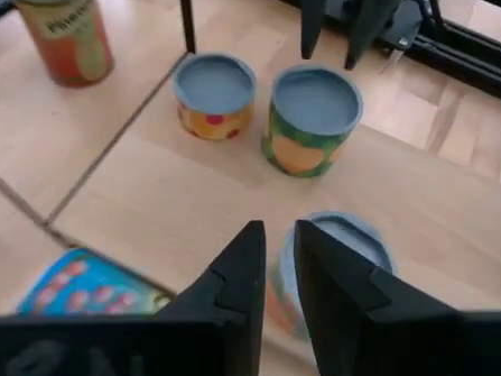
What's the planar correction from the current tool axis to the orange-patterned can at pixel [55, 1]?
0.162m to the left and 0.087m up
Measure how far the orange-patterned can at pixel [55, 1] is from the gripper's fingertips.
Approximately 0.285m
